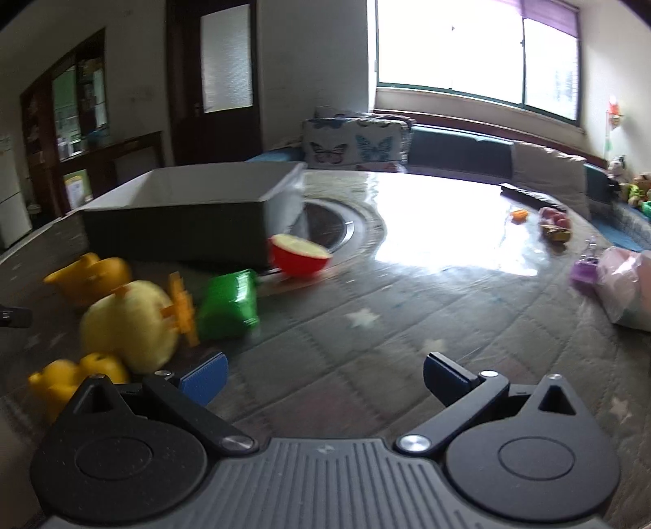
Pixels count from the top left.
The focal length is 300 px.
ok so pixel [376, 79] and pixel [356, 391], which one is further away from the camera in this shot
Pixel [376, 79]
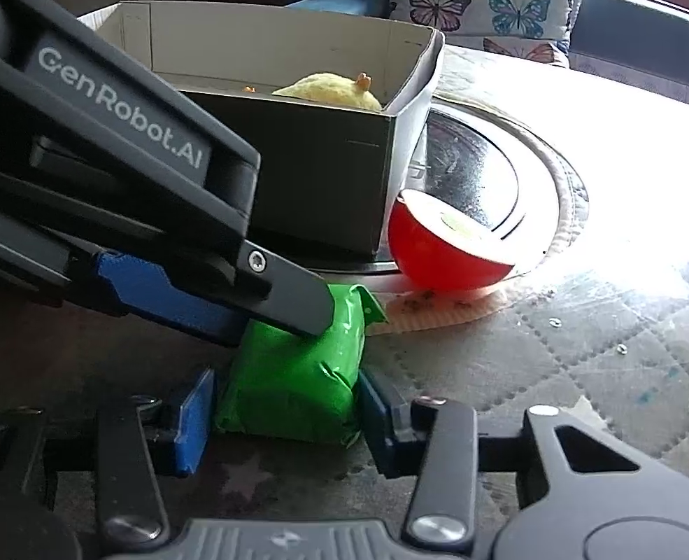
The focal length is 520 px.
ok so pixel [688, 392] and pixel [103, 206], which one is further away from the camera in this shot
Pixel [688, 392]
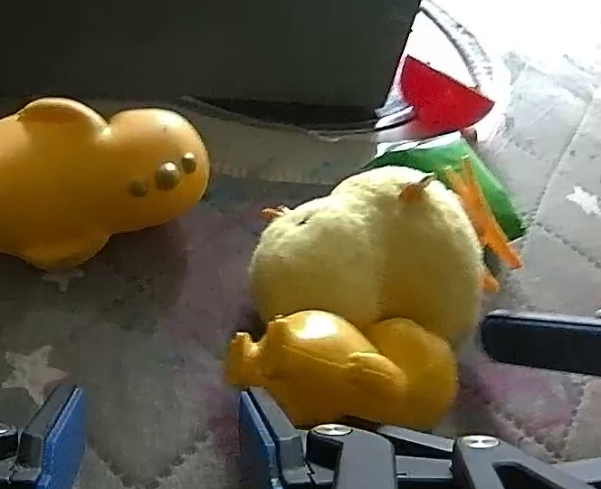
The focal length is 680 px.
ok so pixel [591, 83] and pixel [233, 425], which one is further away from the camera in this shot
Pixel [591, 83]
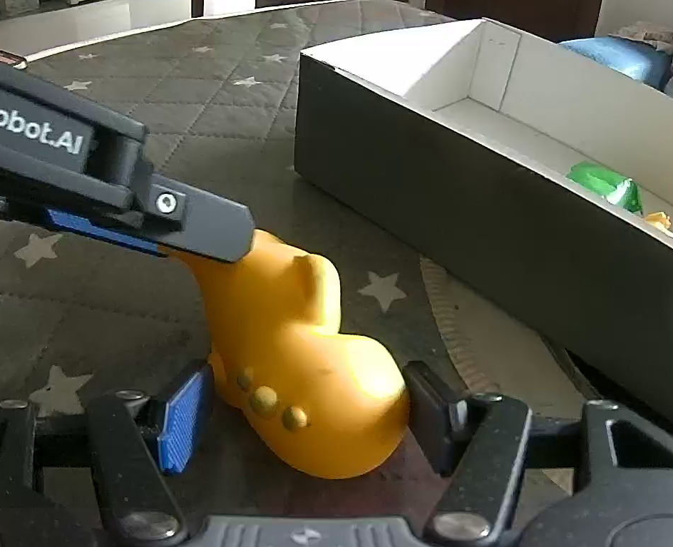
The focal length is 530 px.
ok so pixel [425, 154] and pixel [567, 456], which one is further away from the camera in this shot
Pixel [425, 154]
